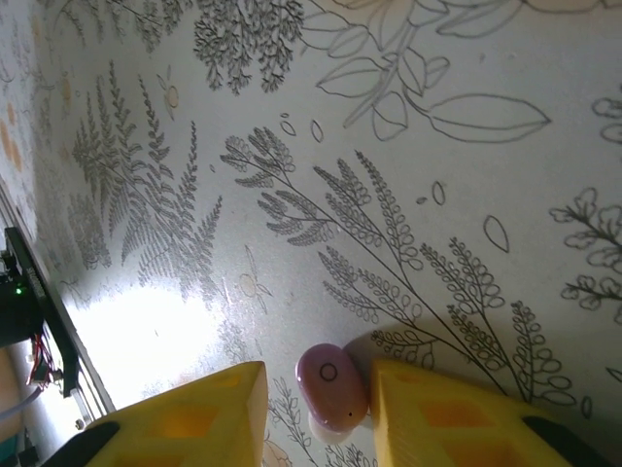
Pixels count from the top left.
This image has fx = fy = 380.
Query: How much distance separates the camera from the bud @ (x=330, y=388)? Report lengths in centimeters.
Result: 9.4 centimeters
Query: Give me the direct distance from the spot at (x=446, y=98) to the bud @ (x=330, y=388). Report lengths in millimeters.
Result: 71 millimeters
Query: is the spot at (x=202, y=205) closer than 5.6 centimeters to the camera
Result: No
